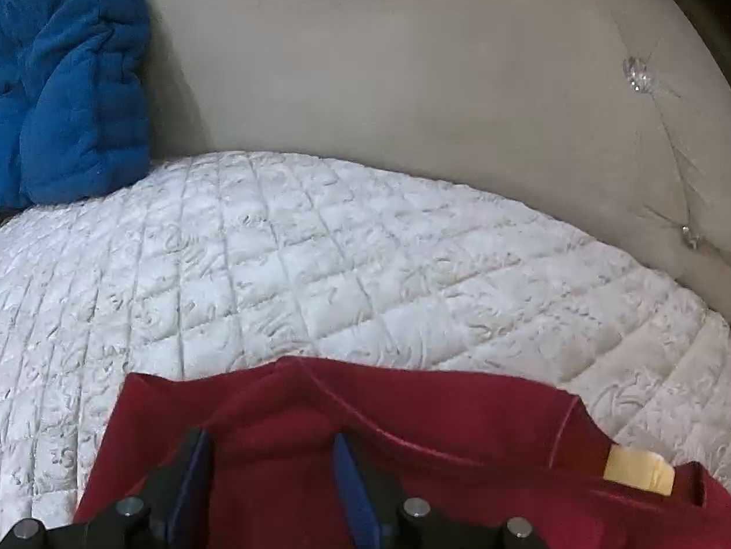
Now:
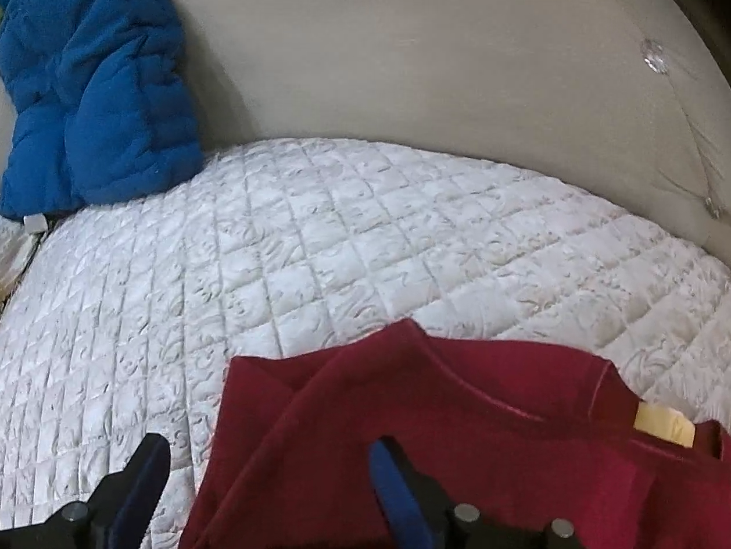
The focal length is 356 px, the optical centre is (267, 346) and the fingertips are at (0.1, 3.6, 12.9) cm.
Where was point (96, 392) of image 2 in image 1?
out of view
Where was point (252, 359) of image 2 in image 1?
[148, 377]
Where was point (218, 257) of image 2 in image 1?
[137, 263]
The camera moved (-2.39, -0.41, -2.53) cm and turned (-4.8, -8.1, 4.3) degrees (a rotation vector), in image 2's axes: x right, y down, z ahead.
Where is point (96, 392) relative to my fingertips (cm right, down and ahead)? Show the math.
Match in image 1: out of view, so can't triangulate
Depth by eye ≈ 23.7 cm
Right of the camera ≈ -12.5 cm
Down from the camera ≈ 3.4 cm
Offset = (right, down, depth) - fingertips = (-12.5, 3.4, 23.7) - (0.1, 3.6, 12.9) = (-12.6, -0.2, 10.8) cm
Would closing now pinch that exact spot? no
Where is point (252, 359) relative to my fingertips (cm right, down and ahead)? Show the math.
Match in image 1: (148, 377)
Lens distortion: too large to triangulate
Depth by eye ≈ 17.4 cm
Right of the camera = (x - centre x) · depth / focal length = (252 - 267) · 17.4 / 356 = -0.7 cm
Down from the camera = (y - centre y) · depth / focal length = (359 - 346) · 17.4 / 356 = 0.6 cm
Offset = (right, down, depth) - fingertips = (-0.7, 0.6, 17.4) - (0.1, 3.6, 12.9) = (-0.8, -3.0, 4.5) cm
Would closing now pinch that exact spot? no
